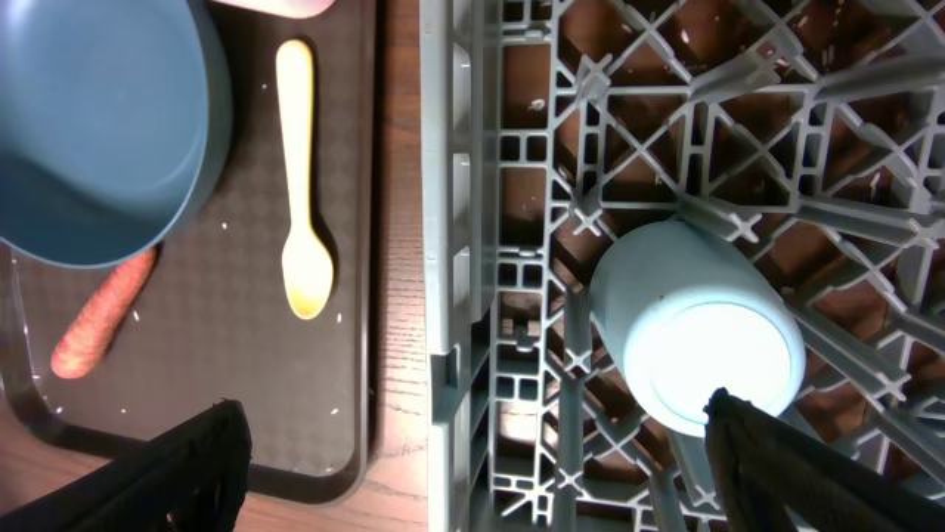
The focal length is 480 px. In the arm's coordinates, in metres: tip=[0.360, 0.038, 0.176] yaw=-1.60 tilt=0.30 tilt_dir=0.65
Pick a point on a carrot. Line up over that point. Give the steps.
Carrot: at (83, 345)
Where the gripper would land: (529, 268)
Offset right in the picture ≈ -0.301 m
Offset up in the picture ≈ -0.066 m
Picture right, in the arm's axes = (cos(yaw), sin(yaw)) = (cos(-1.60), sin(-1.60)) = (-0.029, -1.000)
Picture up, in the arm's axes = (-sin(yaw), cos(yaw)) = (1.000, -0.029)
Move = offset right × picture right + offset up × picture up = -0.301 × (-0.029, -1.000) + (-0.066) × (1.000, -0.029) = (-0.057, 0.303) m
Target = tip + move = (0.360, 0.038) + (-0.057, 0.303) = (0.303, 0.341) m
Distance to move = √((-0.057)² + 0.303²) = 0.308 m
Already lined up (within 0.02 m)? 0.308 ≥ 0.02, so no
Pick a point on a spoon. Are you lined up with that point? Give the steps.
Spoon: at (306, 265)
Where the gripper would land: (529, 268)
Offset right in the picture ≈ -0.136 m
Offset up in the picture ≈ -0.006 m
Picture right, in the arm's axes = (cos(yaw), sin(yaw)) = (cos(-1.60), sin(-1.60)) = (-0.029, -1.000)
Picture up, in the arm's axes = (-sin(yaw), cos(yaw)) = (1.000, -0.029)
Move = offset right × picture right + offset up × picture up = -0.136 × (-0.029, -1.000) + (-0.006) × (1.000, -0.029) = (-0.002, 0.136) m
Target = tip + move = (0.360, 0.038) + (-0.002, 0.136) = (0.358, 0.174) m
Distance to move = √((-0.002)² + 0.136²) = 0.136 m
Lined up (within 0.02 m)? 0.136 ≥ 0.02, so no
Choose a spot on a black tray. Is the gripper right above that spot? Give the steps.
Black tray: at (214, 342)
Where the gripper would land: (529, 268)
Offset right in the picture ≈ -0.214 m
Offset up in the picture ≈ -0.064 m
Picture right, in the arm's axes = (cos(yaw), sin(yaw)) = (cos(-1.60), sin(-1.60)) = (-0.029, -1.000)
Picture up, in the arm's axes = (-sin(yaw), cos(yaw)) = (1.000, -0.029)
Move = offset right × picture right + offset up × picture up = -0.214 × (-0.029, -1.000) + (-0.064) × (1.000, -0.029) = (-0.058, 0.216) m
Target = tip + move = (0.360, 0.038) + (-0.058, 0.216) = (0.302, 0.254) m
Distance to move = √((-0.058)² + 0.216²) = 0.224 m
Lined up (within 0.02 m)? 0.224 ≥ 0.02, so no
